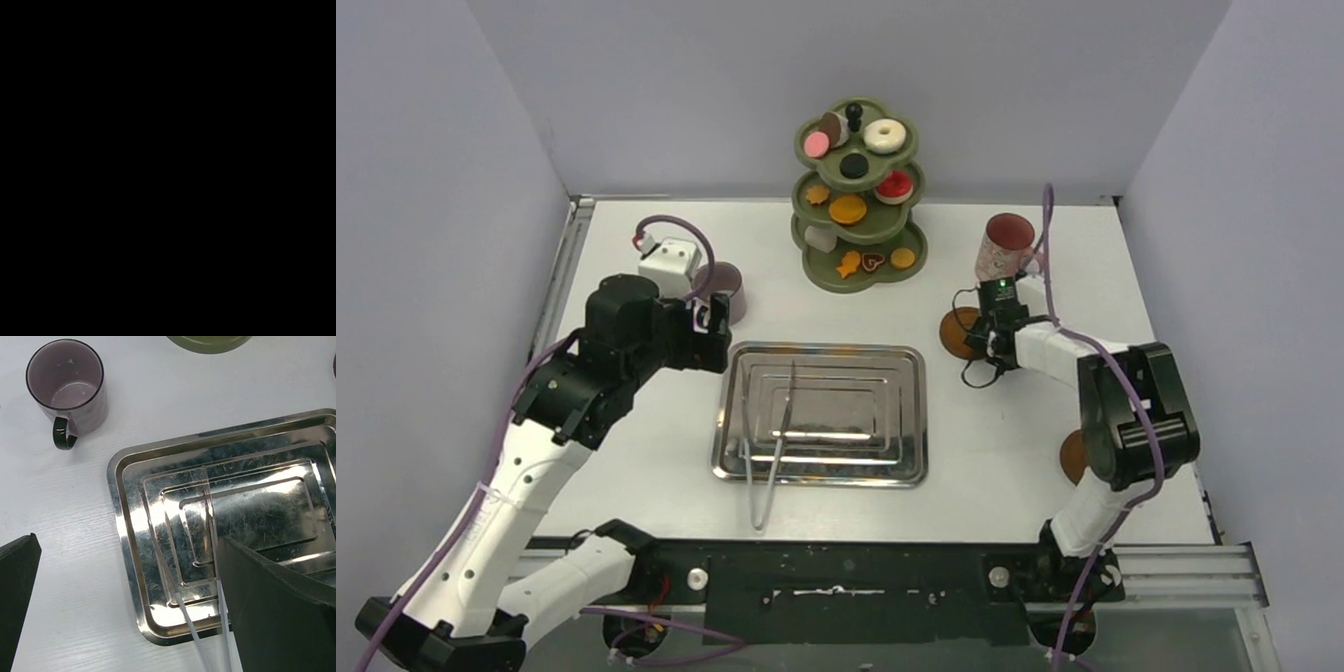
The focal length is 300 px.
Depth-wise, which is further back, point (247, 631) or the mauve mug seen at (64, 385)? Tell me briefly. The mauve mug seen at (64, 385) is deeper.
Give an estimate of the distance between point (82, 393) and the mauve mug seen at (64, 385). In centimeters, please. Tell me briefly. 2.6 centimetres
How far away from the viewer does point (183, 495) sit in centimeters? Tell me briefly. It's roughly 41.4 centimetres from the lens.
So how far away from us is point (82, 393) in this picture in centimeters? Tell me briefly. Point (82, 393) sits about 41.1 centimetres away.
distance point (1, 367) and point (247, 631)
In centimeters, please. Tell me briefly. 47.6 centimetres
